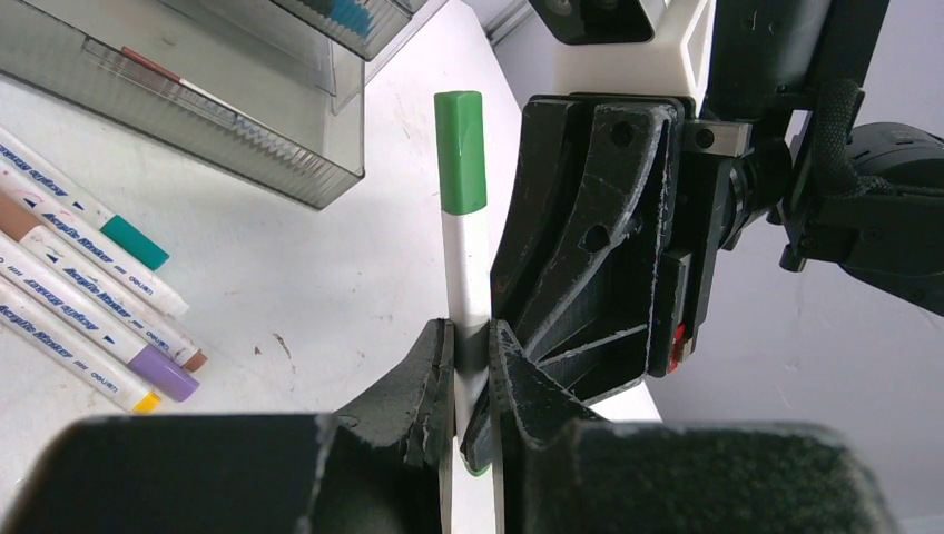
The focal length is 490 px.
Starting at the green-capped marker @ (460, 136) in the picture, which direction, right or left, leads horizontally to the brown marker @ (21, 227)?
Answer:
Left
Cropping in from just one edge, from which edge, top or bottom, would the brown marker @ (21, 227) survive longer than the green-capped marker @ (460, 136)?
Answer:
Top
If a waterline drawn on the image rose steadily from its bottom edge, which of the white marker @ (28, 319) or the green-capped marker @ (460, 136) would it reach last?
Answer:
The green-capped marker
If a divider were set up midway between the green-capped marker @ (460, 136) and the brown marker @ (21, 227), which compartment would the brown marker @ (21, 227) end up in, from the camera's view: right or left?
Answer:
Left
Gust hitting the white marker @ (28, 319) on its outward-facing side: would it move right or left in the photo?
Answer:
Right
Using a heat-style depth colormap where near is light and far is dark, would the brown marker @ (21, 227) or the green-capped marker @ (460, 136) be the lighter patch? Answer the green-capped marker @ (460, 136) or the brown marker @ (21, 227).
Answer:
The green-capped marker
